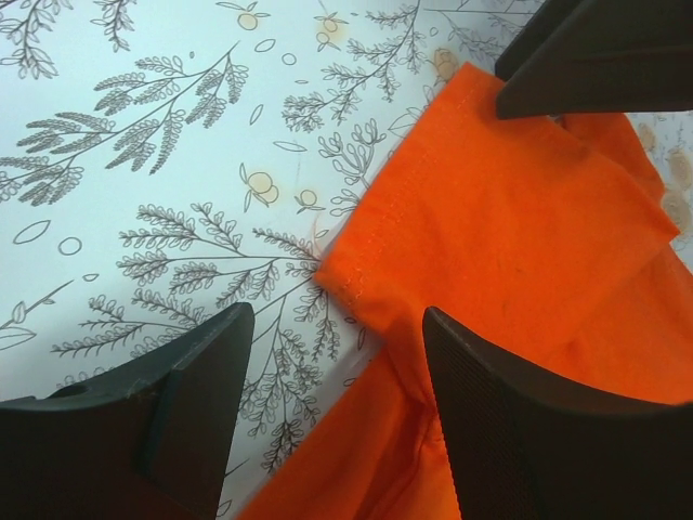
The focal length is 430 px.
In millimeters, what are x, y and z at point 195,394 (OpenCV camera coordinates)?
(-32, 30, 96)

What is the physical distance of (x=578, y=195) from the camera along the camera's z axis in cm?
22.3

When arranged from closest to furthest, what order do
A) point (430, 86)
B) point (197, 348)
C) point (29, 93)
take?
point (197, 348)
point (29, 93)
point (430, 86)

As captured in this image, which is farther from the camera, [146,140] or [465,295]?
[465,295]

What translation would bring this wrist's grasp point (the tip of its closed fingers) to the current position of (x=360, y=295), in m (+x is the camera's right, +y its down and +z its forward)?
(0.010, -0.006, 0.014)

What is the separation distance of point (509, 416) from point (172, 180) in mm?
133

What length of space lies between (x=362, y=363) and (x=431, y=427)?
1.37 inches

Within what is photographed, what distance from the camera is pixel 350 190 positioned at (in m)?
0.18

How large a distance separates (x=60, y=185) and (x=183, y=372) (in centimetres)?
9.1

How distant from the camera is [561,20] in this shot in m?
0.21

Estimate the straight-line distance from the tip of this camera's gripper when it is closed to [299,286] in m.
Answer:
0.02

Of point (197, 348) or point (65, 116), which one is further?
point (65, 116)

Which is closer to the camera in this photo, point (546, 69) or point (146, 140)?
point (146, 140)

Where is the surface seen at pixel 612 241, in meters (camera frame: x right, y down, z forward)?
(0.143, -0.012, 0.220)

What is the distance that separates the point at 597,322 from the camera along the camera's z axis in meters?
0.22

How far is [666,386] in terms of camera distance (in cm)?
23.7

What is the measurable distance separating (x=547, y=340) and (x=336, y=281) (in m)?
0.10

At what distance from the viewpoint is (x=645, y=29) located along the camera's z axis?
0.16 meters

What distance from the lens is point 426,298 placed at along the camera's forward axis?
0.17 meters

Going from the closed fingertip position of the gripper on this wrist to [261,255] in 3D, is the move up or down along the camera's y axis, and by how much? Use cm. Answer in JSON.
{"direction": "up", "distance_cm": 2.1}

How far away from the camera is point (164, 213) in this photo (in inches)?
5.89

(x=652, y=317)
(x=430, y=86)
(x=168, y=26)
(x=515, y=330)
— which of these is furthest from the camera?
(x=652, y=317)

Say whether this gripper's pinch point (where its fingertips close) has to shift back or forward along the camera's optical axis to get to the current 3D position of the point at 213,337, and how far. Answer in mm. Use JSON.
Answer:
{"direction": "back", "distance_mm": 39}

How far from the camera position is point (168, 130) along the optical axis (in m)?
0.16

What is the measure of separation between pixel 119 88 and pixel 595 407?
171 mm

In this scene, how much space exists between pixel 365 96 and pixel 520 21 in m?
0.14

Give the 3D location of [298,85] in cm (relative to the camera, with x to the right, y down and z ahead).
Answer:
(-1.7, -7.8, 18.4)
